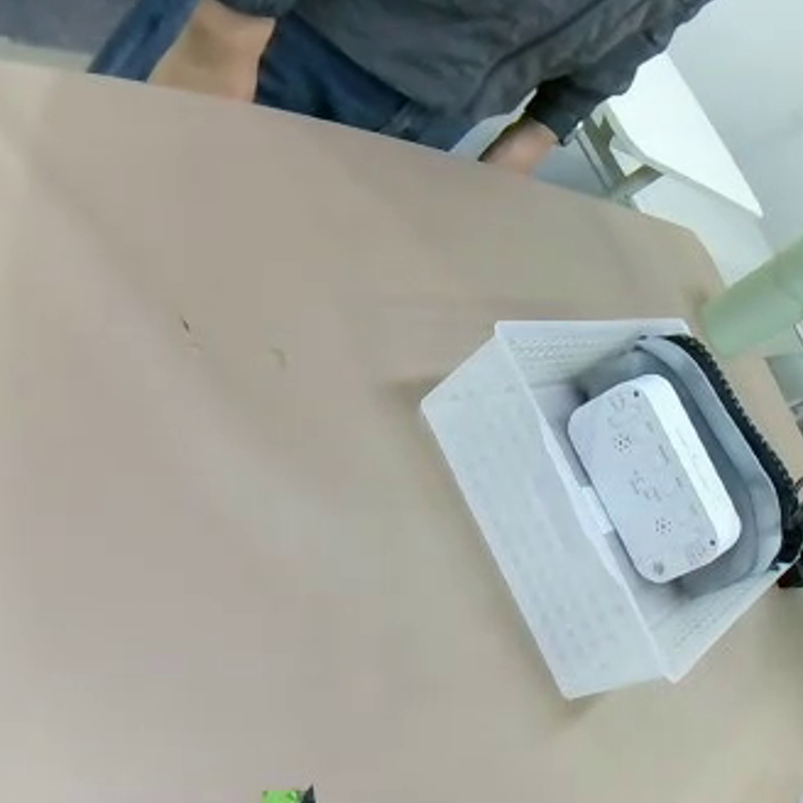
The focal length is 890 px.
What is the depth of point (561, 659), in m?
0.49
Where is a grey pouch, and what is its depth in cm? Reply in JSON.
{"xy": [755, 478], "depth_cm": 61.1}
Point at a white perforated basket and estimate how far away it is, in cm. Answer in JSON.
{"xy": [608, 627], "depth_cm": 46.9}
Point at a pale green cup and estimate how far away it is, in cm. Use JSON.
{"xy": [799, 285], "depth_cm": 89.9}
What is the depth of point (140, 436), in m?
0.36
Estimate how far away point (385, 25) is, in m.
0.61
